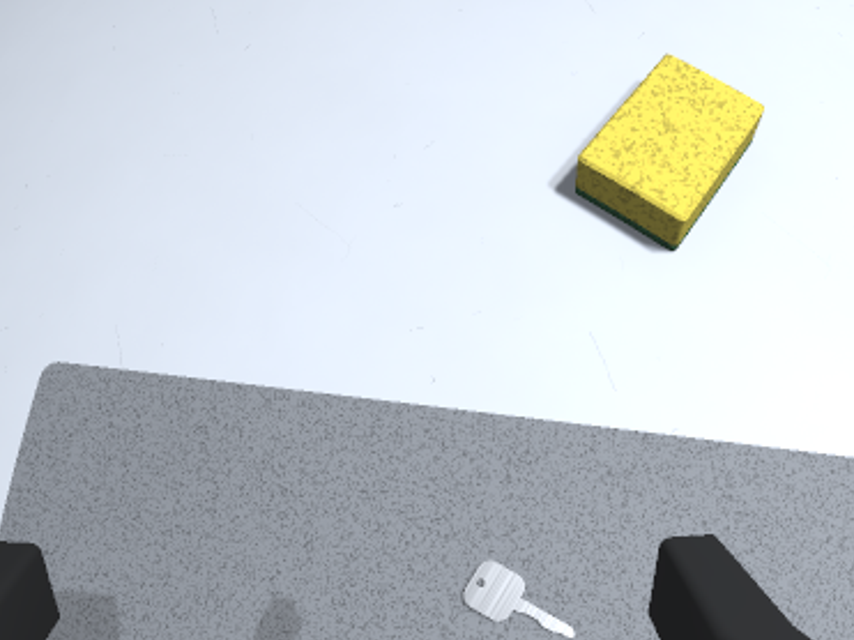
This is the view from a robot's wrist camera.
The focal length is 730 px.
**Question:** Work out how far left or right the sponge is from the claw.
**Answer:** 15.7 cm to the right.

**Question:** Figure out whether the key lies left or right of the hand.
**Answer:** Right.

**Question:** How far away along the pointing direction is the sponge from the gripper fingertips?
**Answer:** 31.1 cm.

